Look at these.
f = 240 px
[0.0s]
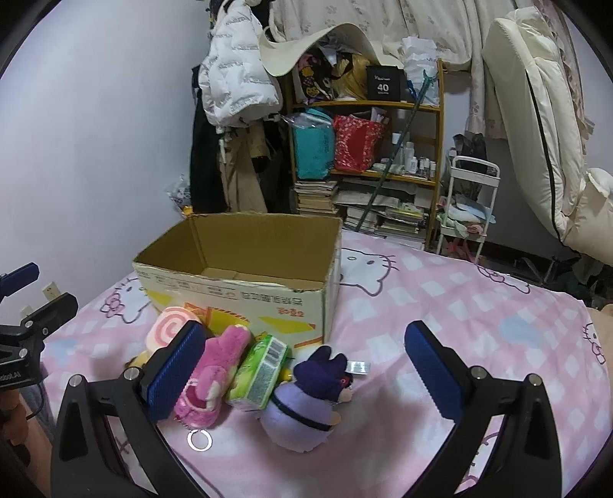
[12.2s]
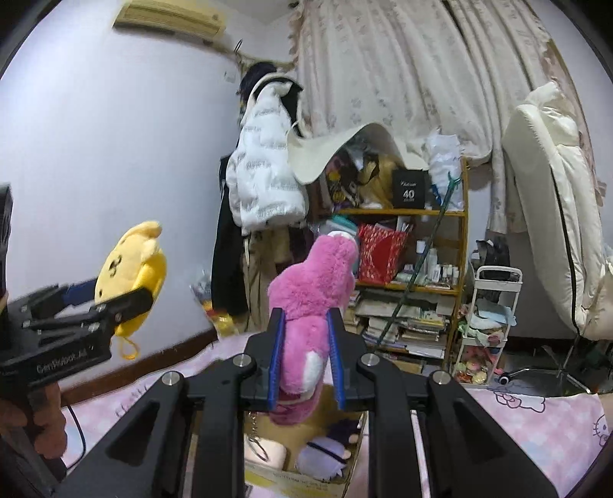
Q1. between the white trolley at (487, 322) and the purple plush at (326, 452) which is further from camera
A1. Between the purple plush at (326, 452) and the white trolley at (487, 322), the one that lies farther from the camera is the white trolley.

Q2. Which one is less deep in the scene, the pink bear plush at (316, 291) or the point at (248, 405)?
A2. Of the pink bear plush at (316, 291) and the point at (248, 405), the camera is closer to the point at (248, 405).

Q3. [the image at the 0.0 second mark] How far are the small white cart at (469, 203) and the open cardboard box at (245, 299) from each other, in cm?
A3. From the small white cart at (469, 203) to the open cardboard box at (245, 299) it is 98.2cm.

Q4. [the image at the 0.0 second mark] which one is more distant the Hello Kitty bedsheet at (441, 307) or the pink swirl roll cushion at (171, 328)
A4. Of the Hello Kitty bedsheet at (441, 307) and the pink swirl roll cushion at (171, 328), the one with the larger depth is the Hello Kitty bedsheet.

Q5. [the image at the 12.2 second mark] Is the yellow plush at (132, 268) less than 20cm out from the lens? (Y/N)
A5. Y

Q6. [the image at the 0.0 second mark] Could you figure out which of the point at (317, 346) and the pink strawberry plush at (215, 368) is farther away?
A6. Of the point at (317, 346) and the pink strawberry plush at (215, 368), the one farther from the camera is the point at (317, 346).

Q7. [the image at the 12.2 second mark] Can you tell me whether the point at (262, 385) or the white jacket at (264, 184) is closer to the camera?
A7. Between the white jacket at (264, 184) and the point at (262, 385), the nearer to the camera turns out to be the point at (262, 385).

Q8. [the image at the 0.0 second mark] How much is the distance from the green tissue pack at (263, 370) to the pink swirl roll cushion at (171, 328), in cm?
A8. Measured point to point, the green tissue pack at (263, 370) and the pink swirl roll cushion at (171, 328) are 10.6cm apart.

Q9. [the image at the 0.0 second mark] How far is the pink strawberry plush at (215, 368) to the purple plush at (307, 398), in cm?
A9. The pink strawberry plush at (215, 368) and the purple plush at (307, 398) sit about 8.6cm from each other.

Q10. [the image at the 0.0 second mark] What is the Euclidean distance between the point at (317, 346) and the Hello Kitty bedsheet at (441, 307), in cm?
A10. Measured point to point, the point at (317, 346) and the Hello Kitty bedsheet at (441, 307) are 20.5cm apart.

